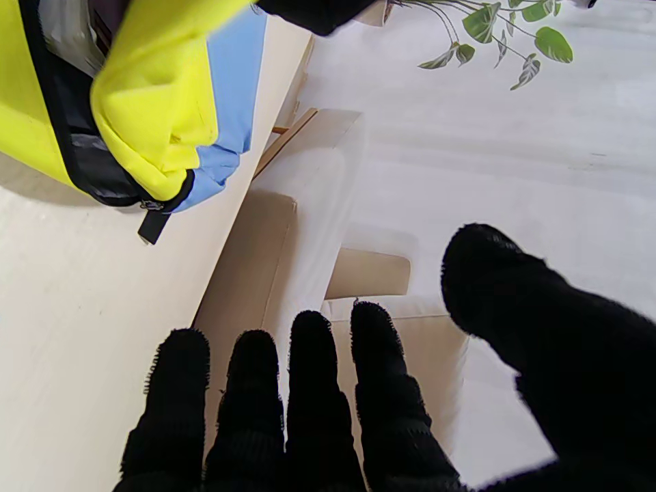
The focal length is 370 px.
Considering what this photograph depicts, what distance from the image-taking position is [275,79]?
0.587 m

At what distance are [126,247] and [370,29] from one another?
2.527 feet

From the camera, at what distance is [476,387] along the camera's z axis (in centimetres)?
48.7

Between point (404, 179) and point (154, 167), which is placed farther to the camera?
point (404, 179)

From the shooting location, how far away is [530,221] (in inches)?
22.84

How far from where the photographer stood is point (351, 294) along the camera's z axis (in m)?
0.575

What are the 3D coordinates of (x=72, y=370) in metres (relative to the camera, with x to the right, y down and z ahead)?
(-0.205, 0.101, 0.310)

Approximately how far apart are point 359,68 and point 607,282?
643 millimetres

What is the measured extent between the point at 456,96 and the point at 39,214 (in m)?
0.737

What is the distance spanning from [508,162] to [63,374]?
681 mm

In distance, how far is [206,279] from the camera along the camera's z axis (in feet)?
1.643

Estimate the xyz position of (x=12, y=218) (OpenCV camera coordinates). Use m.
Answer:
(-0.192, -0.017, 0.236)

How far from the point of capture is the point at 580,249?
21.29 inches

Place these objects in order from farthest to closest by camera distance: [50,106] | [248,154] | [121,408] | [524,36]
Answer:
[524,36], [248,154], [121,408], [50,106]

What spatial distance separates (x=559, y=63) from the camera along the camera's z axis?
0.755 metres

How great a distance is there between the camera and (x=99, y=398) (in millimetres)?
347

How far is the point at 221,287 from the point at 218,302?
0.079ft

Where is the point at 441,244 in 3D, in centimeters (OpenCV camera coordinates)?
(18.2, -0.3, 58.8)

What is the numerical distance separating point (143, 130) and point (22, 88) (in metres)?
0.059

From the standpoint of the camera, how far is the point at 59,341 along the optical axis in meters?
0.292

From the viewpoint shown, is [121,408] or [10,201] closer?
[10,201]

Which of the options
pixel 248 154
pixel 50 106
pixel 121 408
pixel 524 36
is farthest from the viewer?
pixel 524 36
